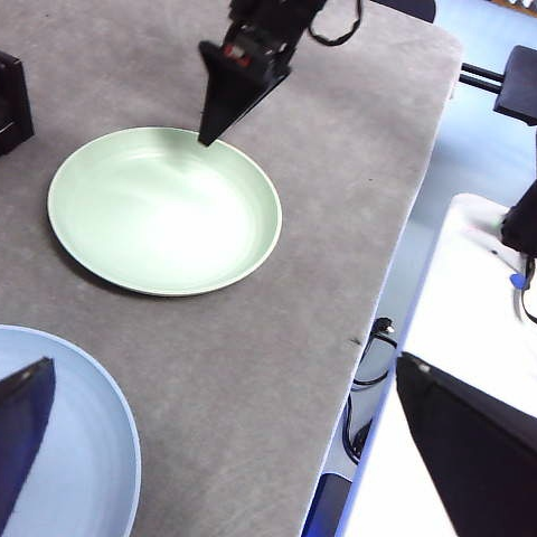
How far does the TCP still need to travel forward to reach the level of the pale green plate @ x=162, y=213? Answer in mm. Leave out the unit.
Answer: 334
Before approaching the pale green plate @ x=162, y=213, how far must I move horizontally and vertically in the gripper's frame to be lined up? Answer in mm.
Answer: 58 to the left / 41 down
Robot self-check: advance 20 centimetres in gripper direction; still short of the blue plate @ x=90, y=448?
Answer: nope
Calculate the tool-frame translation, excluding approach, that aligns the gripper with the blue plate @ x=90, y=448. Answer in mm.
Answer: 86 to the left / 147 down
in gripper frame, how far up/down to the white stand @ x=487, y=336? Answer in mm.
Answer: 133 down
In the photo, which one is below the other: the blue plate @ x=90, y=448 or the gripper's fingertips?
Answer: the blue plate @ x=90, y=448
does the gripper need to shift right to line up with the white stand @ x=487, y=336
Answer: yep
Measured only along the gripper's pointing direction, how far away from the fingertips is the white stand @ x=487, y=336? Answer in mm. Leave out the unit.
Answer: 272
